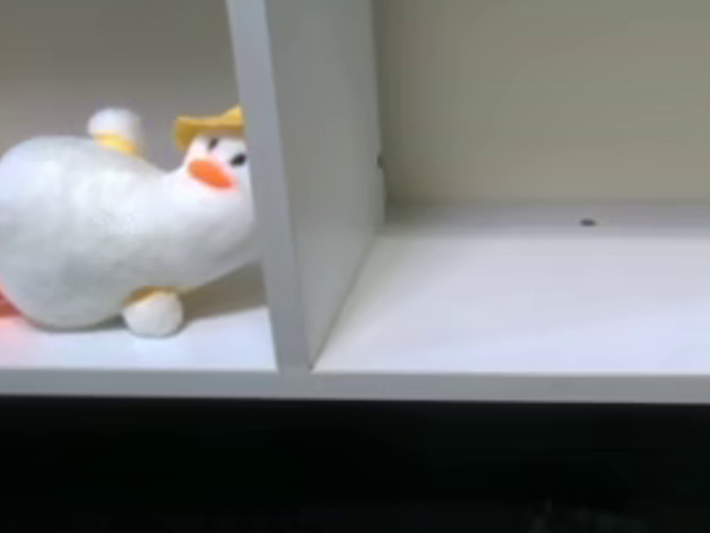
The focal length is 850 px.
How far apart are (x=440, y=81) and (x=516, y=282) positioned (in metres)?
0.132

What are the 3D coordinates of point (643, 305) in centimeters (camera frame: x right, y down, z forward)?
(12.2, 1.6, 34.7)

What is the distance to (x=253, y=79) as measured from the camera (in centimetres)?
28.8

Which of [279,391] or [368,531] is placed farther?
[368,531]

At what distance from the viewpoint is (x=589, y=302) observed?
0.354 meters

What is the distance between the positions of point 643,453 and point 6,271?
0.283 metres

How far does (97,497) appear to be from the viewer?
0.406 m

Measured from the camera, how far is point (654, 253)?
15.53 inches

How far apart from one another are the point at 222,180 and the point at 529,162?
185 millimetres

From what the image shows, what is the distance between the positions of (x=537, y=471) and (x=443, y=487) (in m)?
0.044

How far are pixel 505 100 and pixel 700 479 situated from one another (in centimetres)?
21.9

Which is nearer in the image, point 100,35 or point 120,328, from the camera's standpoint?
point 120,328

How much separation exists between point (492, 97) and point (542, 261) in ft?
0.340

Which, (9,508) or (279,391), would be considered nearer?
(279,391)

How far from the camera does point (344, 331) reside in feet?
1.141

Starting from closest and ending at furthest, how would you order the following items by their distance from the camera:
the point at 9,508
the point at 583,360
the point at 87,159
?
the point at 583,360, the point at 87,159, the point at 9,508

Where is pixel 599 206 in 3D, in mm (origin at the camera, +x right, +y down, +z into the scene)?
(135, -33, 459)

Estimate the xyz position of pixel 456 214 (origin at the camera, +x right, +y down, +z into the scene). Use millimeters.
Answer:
(56, -28, 465)

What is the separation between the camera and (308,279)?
323 mm

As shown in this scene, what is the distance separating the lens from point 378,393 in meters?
0.319

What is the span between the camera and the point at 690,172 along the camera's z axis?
445 mm

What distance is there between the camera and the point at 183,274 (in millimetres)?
359

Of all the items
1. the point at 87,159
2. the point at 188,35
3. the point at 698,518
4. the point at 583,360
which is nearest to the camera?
the point at 583,360
